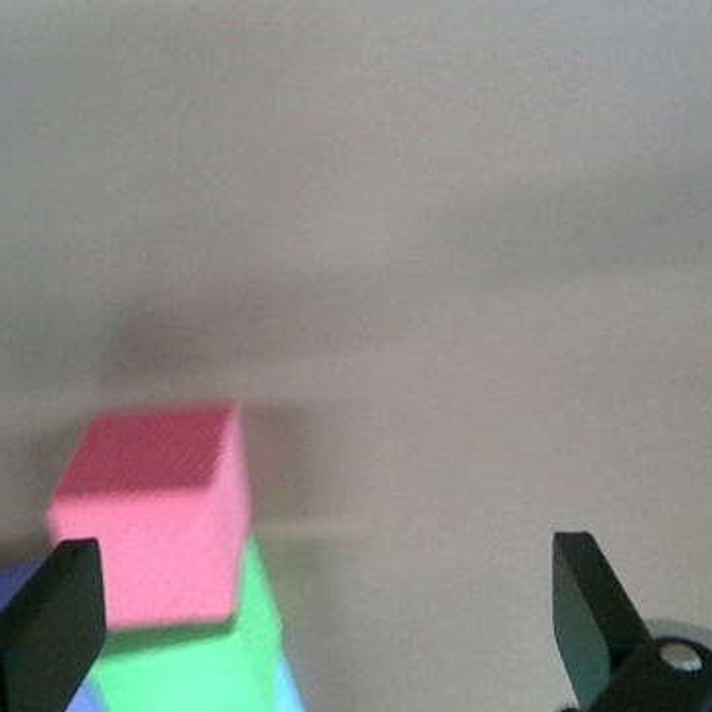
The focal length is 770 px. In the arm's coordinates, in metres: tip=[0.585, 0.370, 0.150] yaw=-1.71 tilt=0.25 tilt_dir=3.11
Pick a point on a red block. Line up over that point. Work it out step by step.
Red block: at (152, 484)
Where the gripper would land: (337, 288)
Error right in the image: about -0.065 m
Error up in the image: about -0.053 m
Image right, in the arm's axes = (cos(yaw), sin(yaw)) = (cos(-1.71), sin(-1.71)) = (-0.139, -0.990)
Image up, in the arm's axes = (-sin(yaw), cos(yaw)) = (0.990, -0.139)
Move = error right * image right + error up * image up = -0.065 * (-0.139, -0.990) + (-0.053) * (0.990, -0.139) = (-0.043, 0.072) m
New position = tip + move = (0.585, 0.370) + (-0.043, 0.072) = (0.542, 0.442) m
Length of the move = sqrt((-0.043)^2 + 0.072^2) = 0.084 m
Lined up already (within 0.02 m)? 0.084 >= 0.02, so no
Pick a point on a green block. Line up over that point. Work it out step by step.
Green block: at (180, 683)
Where the gripper would land: (337, 288)
Error right in the image: about -0.064 m
Error up in the image: about -0.142 m
Image right, in the arm's axes = (cos(yaw), sin(yaw)) = (cos(-1.71), sin(-1.71)) = (-0.139, -0.990)
Image up, in the arm's axes = (-sin(yaw), cos(yaw)) = (0.990, -0.139)
Move = error right * image right + error up * image up = -0.064 * (-0.139, -0.990) + (-0.142) * (0.990, -0.139) = (-0.132, 0.083) m
New position = tip + move = (0.585, 0.370) + (-0.132, 0.083) = (0.453, 0.453) m
Length of the move = sqrt((-0.132)^2 + 0.083^2) = 0.156 m
Lined up already (within 0.02 m)? 0.156 >= 0.02, so no
